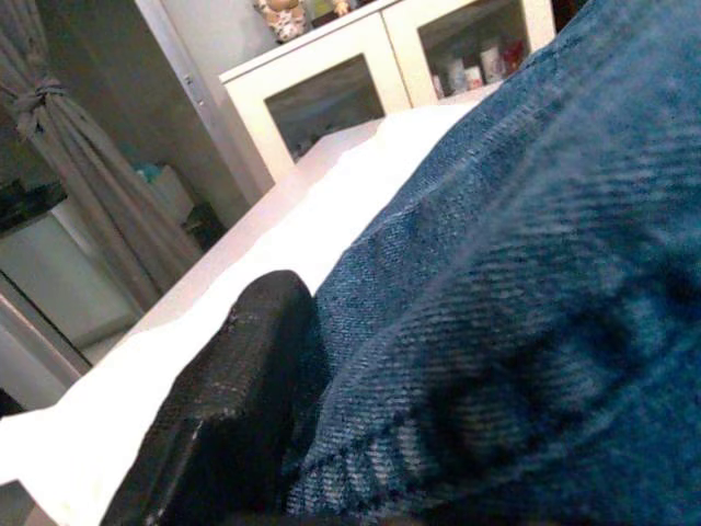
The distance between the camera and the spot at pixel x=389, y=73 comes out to 991 millimetres.
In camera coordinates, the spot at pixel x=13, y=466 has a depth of 318 millimetres.
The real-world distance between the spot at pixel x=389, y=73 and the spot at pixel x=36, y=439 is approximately 923 millimetres.
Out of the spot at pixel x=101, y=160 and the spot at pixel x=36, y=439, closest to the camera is the spot at pixel x=36, y=439.
